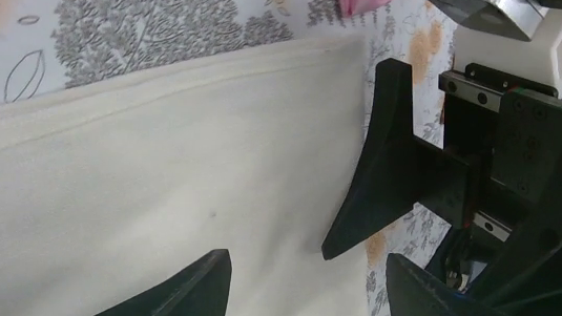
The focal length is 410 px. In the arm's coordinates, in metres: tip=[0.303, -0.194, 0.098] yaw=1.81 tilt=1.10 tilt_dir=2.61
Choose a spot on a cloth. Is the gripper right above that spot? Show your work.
Cloth: pixel (125, 175)
Going straight down, the gripper lands at: (180, 231)
Gap right in the picture ≈ -0.026 m
Gap up in the picture ≈ 0.029 m
Picture right, in the arm's axes = (cos(yaw), sin(yaw)) = (cos(1.81), sin(1.81)) = (-0.237, 0.972)
Picture up, in the arm's axes = (-sin(yaw), cos(yaw)) = (-0.972, -0.237)
Move = gap right × picture right + gap up × picture up = -0.026 × (-0.237, 0.972) + 0.029 × (-0.972, -0.237) = (-0.022, -0.032) m
New position = tip + move = (0.303, -0.194) + (-0.022, -0.032) = (0.281, -0.226) m
Length of the move = √((-0.022)² + (-0.032)²) = 0.039 m
Lined up (within 0.02 m)? 0.039 ≥ 0.02, so no
